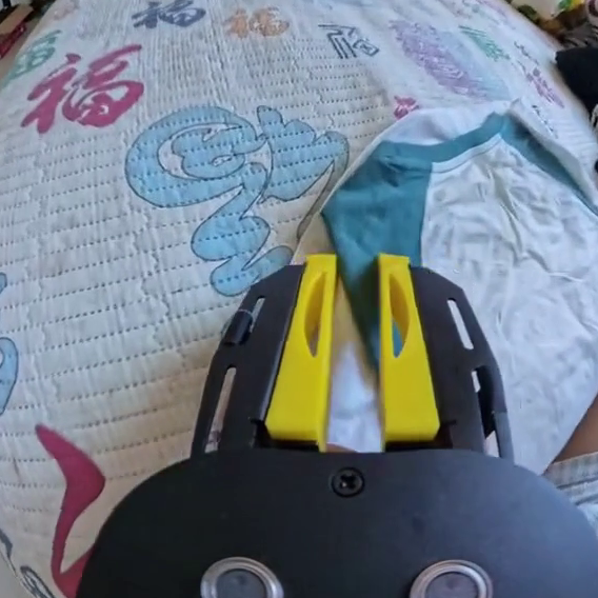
**Question:** Is point x=381, y=76 farther from the camera than point x=566, y=52, or is it the other way around?
**Answer:** Point x=566, y=52

**Question:** Tell me how far it is between point x=549, y=191 and point x=454, y=102.
**Answer:** About 166 mm

**Question:** Would you say point x=443, y=62 or point x=227, y=74 is farther from the camera?
**Answer:** Point x=443, y=62

**Question:** Which is nearest the camera out of point x=549, y=191 and point x=519, y=405?
**Answer:** Point x=519, y=405

